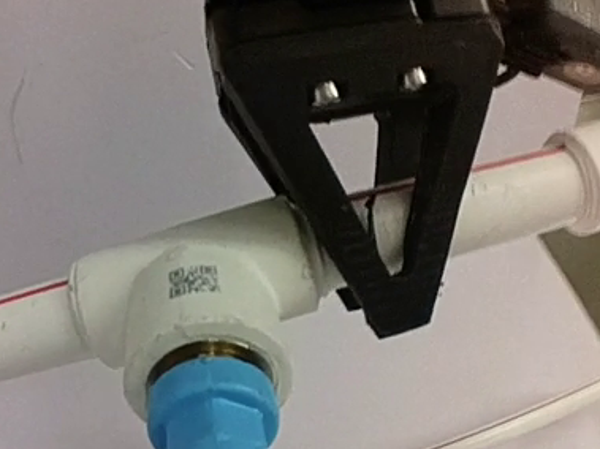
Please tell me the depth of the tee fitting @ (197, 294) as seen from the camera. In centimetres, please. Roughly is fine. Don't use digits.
eleven centimetres

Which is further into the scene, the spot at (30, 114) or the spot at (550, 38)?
the spot at (30, 114)

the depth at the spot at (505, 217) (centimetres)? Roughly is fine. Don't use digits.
fourteen centimetres

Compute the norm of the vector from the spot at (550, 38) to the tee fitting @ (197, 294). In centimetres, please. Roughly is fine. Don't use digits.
twelve centimetres

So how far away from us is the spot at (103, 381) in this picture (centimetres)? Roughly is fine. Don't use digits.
seventy centimetres

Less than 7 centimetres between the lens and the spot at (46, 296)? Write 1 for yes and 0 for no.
0

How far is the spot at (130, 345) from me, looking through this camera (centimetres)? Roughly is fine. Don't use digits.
eleven centimetres

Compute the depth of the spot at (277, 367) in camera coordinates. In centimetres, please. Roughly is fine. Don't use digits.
eleven centimetres

